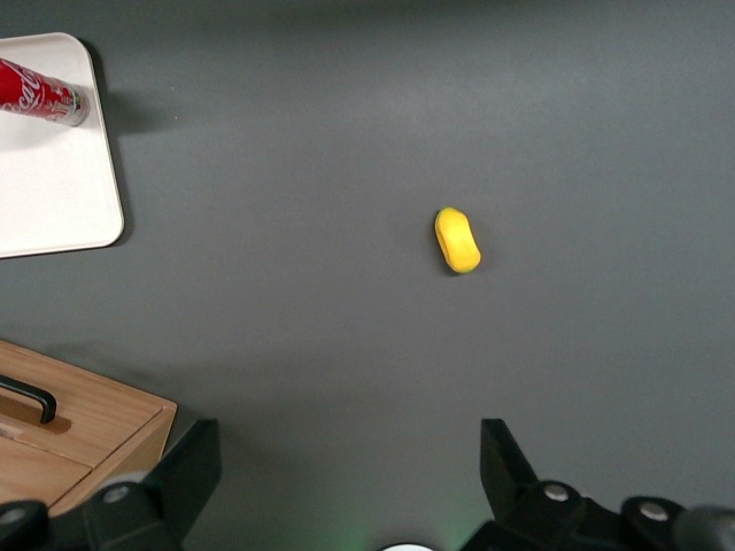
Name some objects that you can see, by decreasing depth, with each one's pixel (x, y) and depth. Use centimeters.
white tray: [59, 191]; 57.6 cm
wooden drawer box: [101, 428]; 52.1 cm
red soda can: [23, 91]; 43.6 cm

